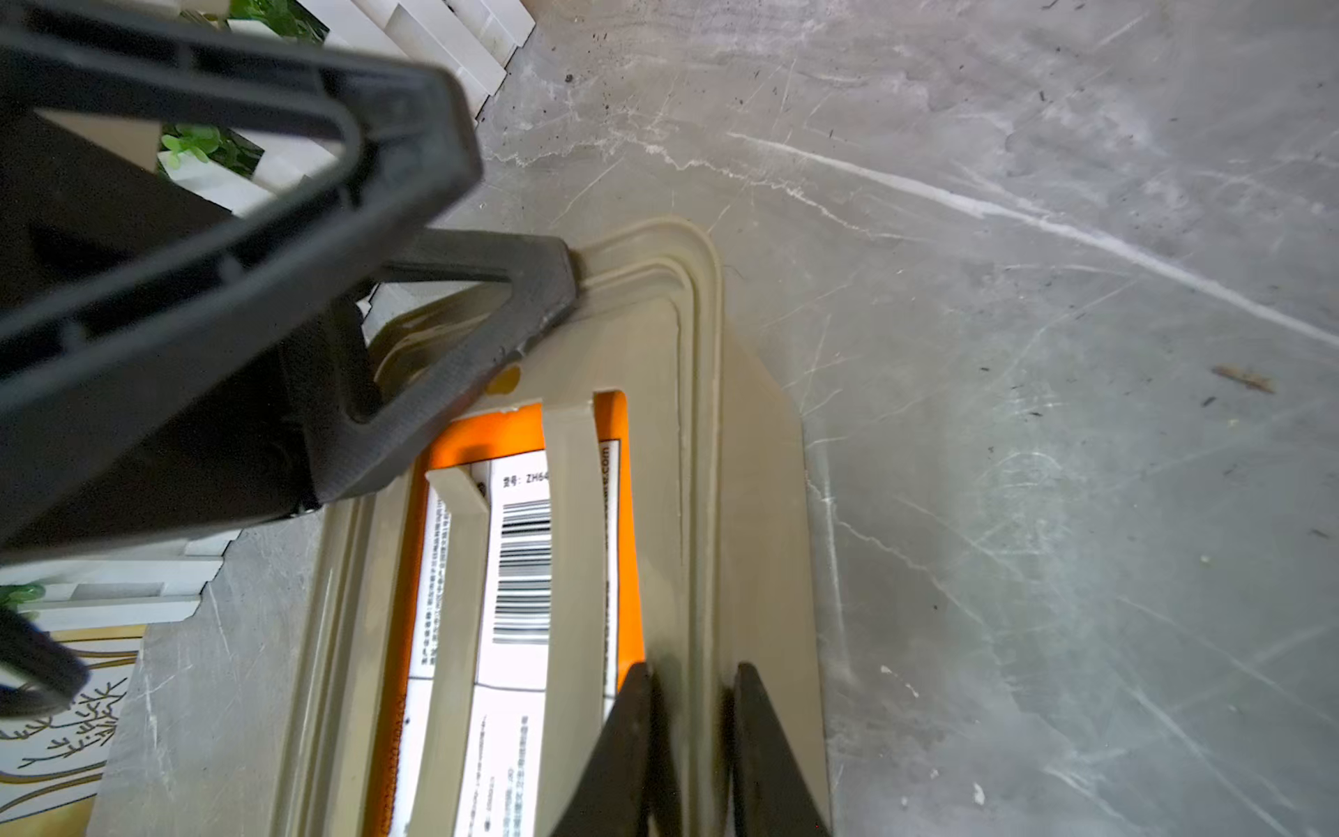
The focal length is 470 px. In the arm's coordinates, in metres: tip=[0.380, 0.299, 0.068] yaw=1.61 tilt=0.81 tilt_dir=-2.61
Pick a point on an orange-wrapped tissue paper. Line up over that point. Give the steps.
Orange-wrapped tissue paper: at (522, 572)
Where the gripper would land: (686, 688)
Gap right in the picture ~ -0.049 m
Gap up in the picture ~ 0.019 m
Picture right, in the arm's axes = (cos(yaw), sin(yaw)) = (cos(1.61), sin(1.61)) = (-0.039, 0.999)
Picture up, in the arm's axes = (-sin(yaw), cos(yaw)) = (-0.999, -0.039)
Move = gap right * picture right + gap up * picture up = -0.049 * (-0.039, 0.999) + 0.019 * (-0.999, -0.039) = (-0.017, -0.050) m
New position = tip + move = (0.380, 0.299) + (-0.017, -0.050) = (0.363, 0.249) m
Length of the move = sqrt((-0.017)**2 + (-0.050)**2) = 0.053 m
Lined up before moving (within 0.02 m)? 0.053 >= 0.02, so no
